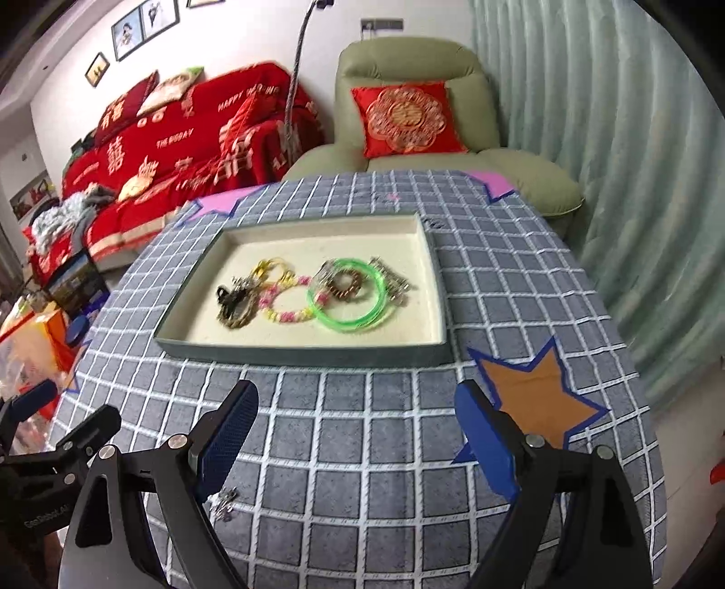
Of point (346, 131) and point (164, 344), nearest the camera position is point (164, 344).
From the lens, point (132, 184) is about 123 cm away.
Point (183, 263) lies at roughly 40 cm from the camera.
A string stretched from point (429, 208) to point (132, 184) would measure 186 cm.
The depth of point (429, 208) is 42 cm.
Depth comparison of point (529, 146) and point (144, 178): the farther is point (144, 178).
